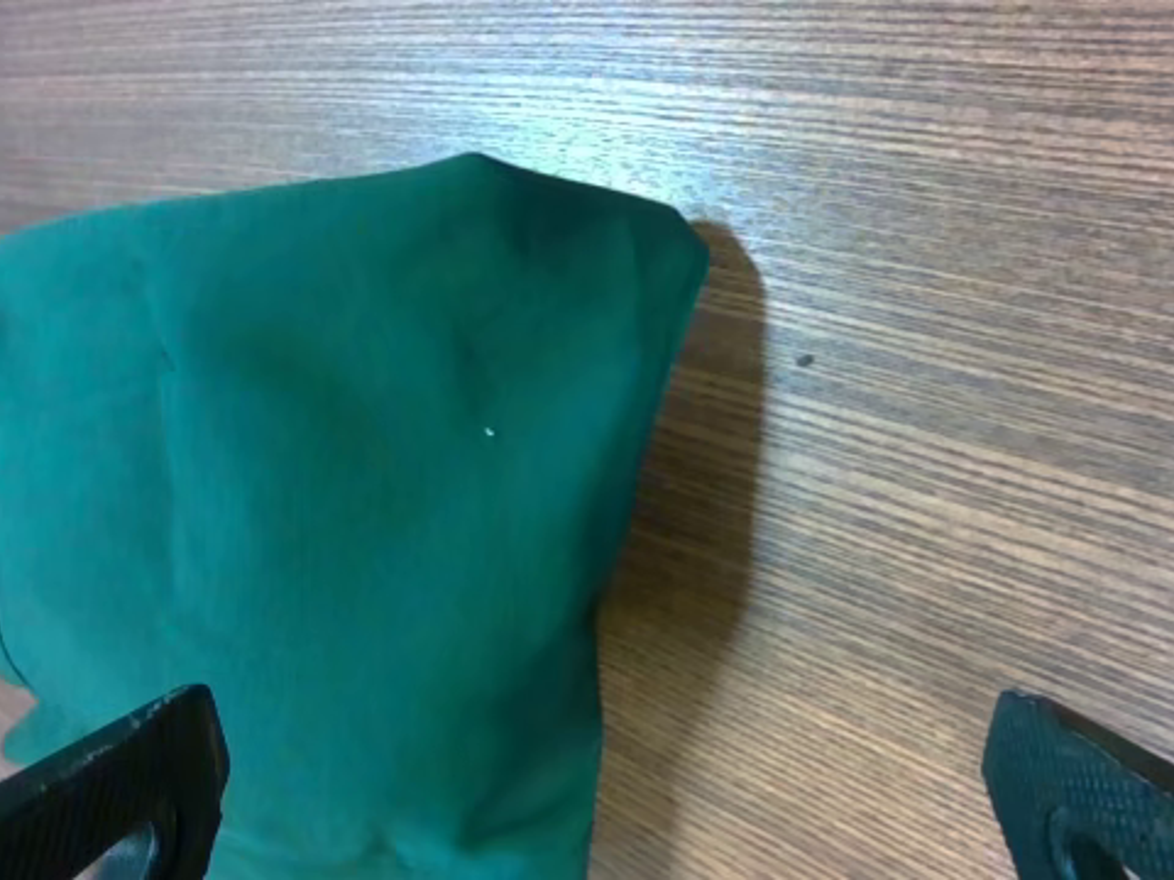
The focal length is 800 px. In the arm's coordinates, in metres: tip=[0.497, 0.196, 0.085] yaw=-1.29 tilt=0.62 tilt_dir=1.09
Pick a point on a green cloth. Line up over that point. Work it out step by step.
Green cloth: pixel (297, 392)
Where the gripper would land: (817, 589)
Offset right in the picture ~ -0.093 m
Offset up in the picture ~ 0.042 m
Picture right, in the arm's axes = (cos(yaw), sin(yaw)) = (cos(-1.29), sin(-1.29)) = (0.277, -0.961)
Picture up, in the arm's axes = (-sin(yaw), cos(yaw)) = (0.961, 0.277)
Move = offset right * picture right + offset up * picture up = -0.093 * (0.277, -0.961) + 0.042 * (0.961, 0.277) = (0.015, 0.101) m
New position = tip + move = (0.497, 0.196) + (0.015, 0.101) = (0.512, 0.297) m
Distance to move = sqrt(0.015**2 + 0.101**2) = 0.102 m
Lined up to begin with (within 0.02 m)? 0.102 >= 0.02, so no
